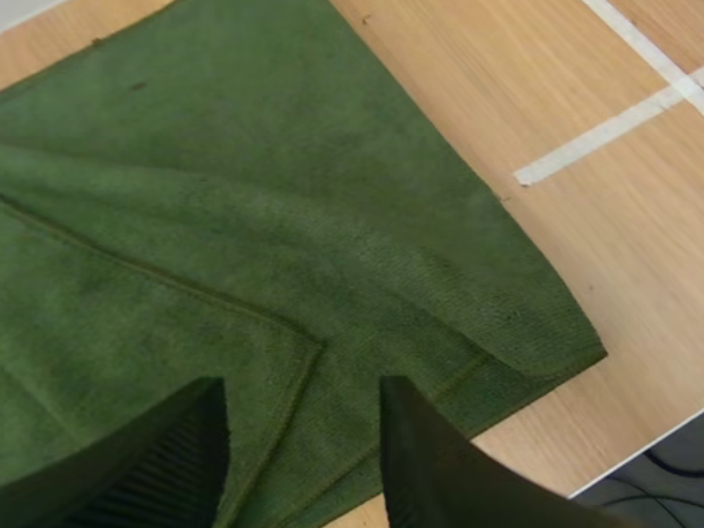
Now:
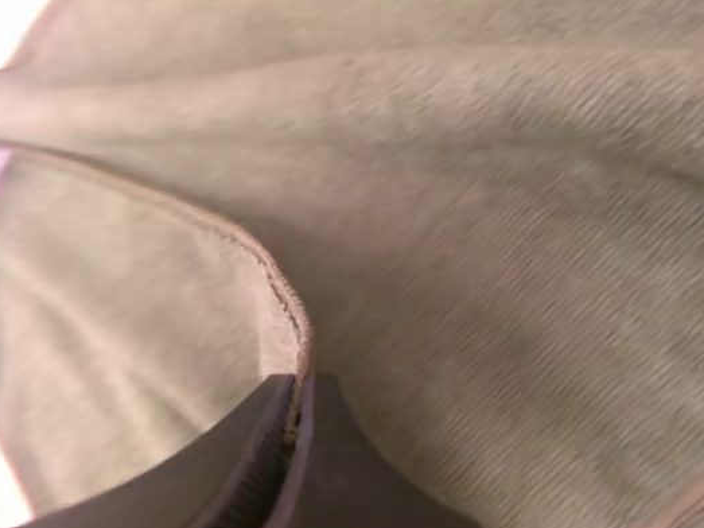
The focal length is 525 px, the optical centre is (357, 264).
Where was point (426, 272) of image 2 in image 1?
[222, 313]
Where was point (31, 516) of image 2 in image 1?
out of view
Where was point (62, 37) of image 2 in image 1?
[13, 111]
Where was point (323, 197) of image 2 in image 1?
[171, 256]
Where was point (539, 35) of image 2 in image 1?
[318, 194]
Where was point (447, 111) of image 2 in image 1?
[251, 217]
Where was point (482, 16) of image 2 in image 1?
[291, 177]
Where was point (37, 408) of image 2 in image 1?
out of view
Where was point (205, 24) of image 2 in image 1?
[124, 134]
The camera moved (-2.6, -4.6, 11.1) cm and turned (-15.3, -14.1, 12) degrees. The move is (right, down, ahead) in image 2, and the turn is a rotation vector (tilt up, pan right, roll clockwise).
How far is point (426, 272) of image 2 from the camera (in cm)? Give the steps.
In image 1: (222, 313)
Lens distortion: small
Corrected for the turn = (222, 313) rotated by (15.3, 14.1, -12) degrees = (352, 186)
Shift in y = 186 - 272 = -86 px
Pixels from centre = 186 - 264 = -78 px
Depth = (focal length · move down - pixels from centre · move ahead) / shift = (525 · (-4.6) - (-78) · 11.1) / (-86) = (-2415 - (-865.8)) / (-86) = -1549.2 / (-86) = 18.0 cm
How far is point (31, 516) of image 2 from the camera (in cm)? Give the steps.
In image 1: out of view, so can't triangulate
Estimated depth ≈ 25.8 cm
